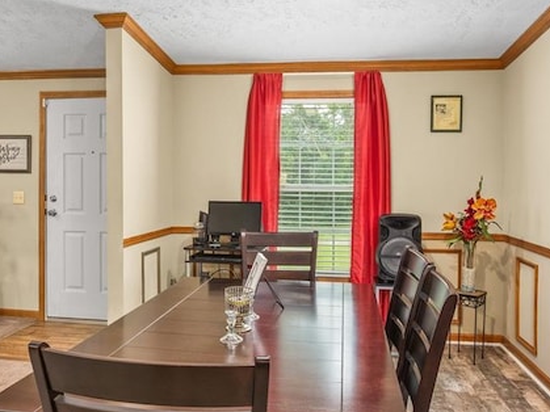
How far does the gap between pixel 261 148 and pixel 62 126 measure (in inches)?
80.1

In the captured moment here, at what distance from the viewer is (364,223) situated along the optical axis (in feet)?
13.8

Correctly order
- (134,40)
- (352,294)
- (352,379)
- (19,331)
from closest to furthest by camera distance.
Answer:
1. (352,379)
2. (352,294)
3. (134,40)
4. (19,331)

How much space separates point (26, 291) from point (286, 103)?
128 inches

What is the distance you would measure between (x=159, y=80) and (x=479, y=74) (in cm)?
282

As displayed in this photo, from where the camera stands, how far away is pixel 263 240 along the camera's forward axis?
2540 millimetres

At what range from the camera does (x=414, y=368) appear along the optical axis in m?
1.51

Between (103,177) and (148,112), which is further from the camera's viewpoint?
(103,177)

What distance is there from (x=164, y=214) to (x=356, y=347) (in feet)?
9.94

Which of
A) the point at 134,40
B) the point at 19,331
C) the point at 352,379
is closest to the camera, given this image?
the point at 352,379

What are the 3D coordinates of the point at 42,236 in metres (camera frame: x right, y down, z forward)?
(-2.37, 0.31, 4.53)

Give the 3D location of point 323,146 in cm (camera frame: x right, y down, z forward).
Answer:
(45, -56, 439)

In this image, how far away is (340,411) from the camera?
1.06 meters

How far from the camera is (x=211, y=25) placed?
3.29 m

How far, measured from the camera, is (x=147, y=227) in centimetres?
374

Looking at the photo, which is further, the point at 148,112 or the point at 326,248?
the point at 326,248

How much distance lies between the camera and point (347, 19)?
320 cm

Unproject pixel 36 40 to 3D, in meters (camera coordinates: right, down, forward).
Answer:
(-1.93, -1.34, 3.58)

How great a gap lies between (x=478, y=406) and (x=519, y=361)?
1.00 m

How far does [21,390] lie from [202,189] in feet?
11.1

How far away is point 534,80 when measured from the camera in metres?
3.47

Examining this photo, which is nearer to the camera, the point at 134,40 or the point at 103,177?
the point at 134,40

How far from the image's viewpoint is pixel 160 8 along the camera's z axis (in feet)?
9.77
